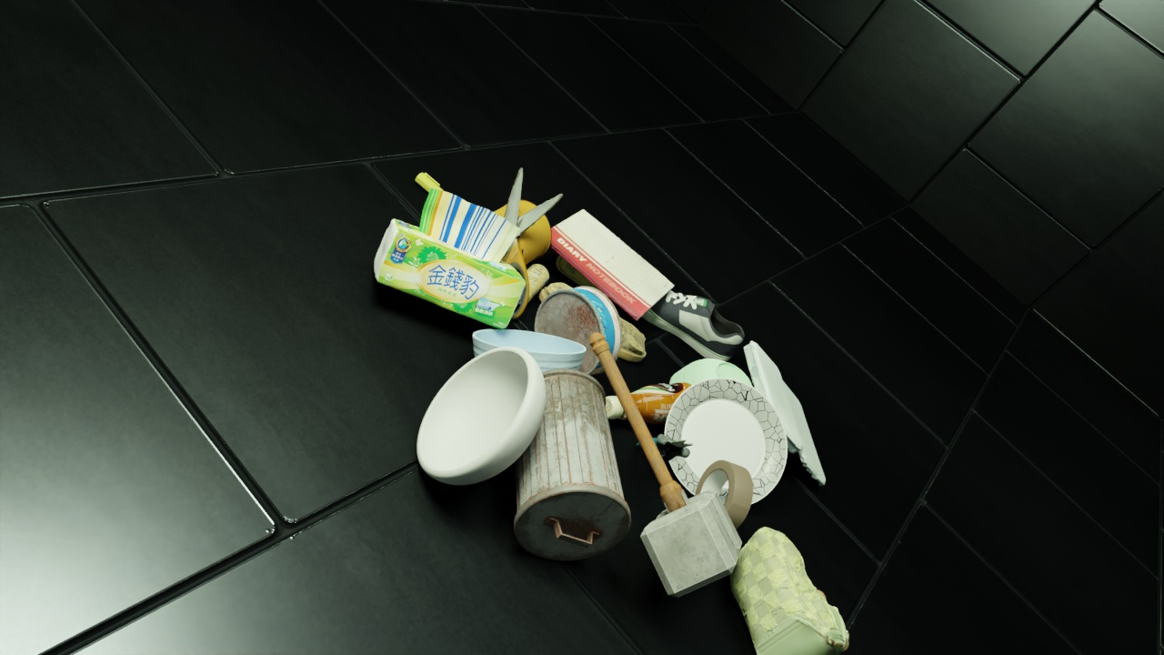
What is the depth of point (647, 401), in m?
1.192
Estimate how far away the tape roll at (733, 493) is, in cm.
112.9
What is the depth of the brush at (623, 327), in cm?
131.5
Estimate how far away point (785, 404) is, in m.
1.345
